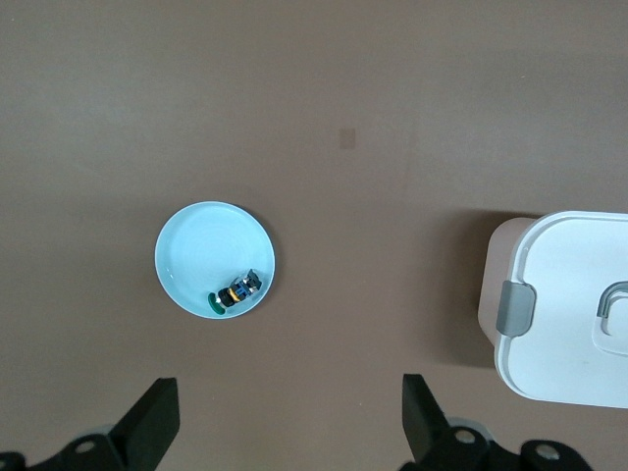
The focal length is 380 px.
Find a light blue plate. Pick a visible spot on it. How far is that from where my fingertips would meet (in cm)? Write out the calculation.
Where the fingertips would meet: at (293, 383), depth ≈ 16.4 cm
Light blue plate: at (212, 240), depth ≈ 59.3 cm
Ahead = object depth − fingertip depth = 59.3 − 16.4 = 42.9 cm
Right of the fingertips ≈ -15.3 cm
Down from the fingertips ≈ -6.0 cm
Total distance = √(ahead² + right² + down²) = √(42.9² + (-15.3)² + (-6.0)²) = 45.9 cm
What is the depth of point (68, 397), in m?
0.65
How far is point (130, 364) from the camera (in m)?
0.64
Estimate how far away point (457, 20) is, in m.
0.53
